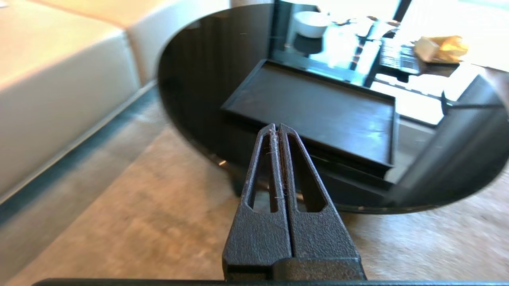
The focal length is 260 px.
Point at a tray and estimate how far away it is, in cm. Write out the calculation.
Pixel: (340, 114)
Edge pixels: (243, 80), (395, 140)
Apparent size = sqrt((395 - 243)^2 + (140 - 80)^2) = 163 px
True size: about 35.5 cm
Depth = focal length * true size / apparent size = 260 * 35.5 / 163 = 56.6 cm
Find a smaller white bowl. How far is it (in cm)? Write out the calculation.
Pixel: (313, 21)
Edge pixels: (297, 23), (327, 26)
Apparent size = sqrt((327 - 297)^2 + (26 - 23)^2) = 30 px
True size: about 9.8 cm
Depth = focal length * true size / apparent size = 260 * 9.8 / 30 = 84.9 cm
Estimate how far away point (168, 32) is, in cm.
111.0
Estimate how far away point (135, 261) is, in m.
0.761
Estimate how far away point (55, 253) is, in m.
0.753
